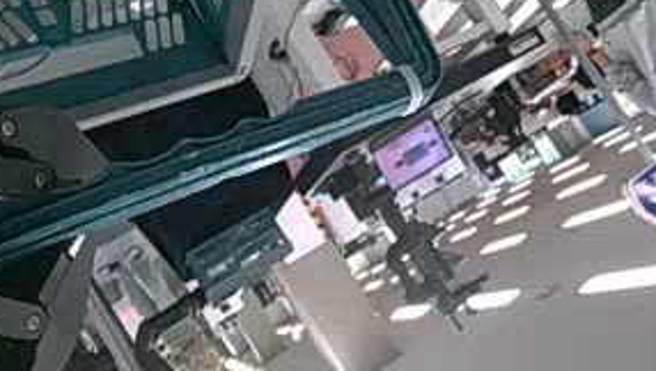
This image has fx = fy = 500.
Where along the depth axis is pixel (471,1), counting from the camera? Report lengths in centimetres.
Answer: 235.2
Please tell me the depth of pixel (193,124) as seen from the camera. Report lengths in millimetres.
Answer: 2212
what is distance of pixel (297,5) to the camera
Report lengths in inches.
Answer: 80.4
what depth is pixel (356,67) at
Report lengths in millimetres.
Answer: 2479
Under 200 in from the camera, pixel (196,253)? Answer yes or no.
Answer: yes
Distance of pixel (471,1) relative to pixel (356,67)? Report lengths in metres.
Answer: 0.607
